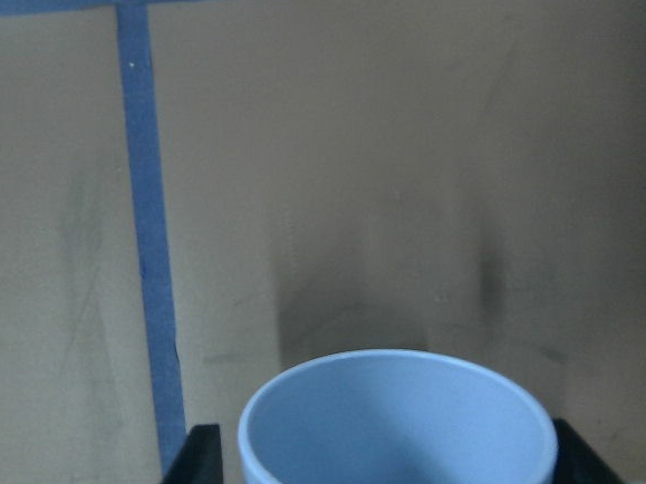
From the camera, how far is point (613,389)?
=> 17.4cm
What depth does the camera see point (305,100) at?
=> 16.4cm
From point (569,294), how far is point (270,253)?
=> 10.0cm
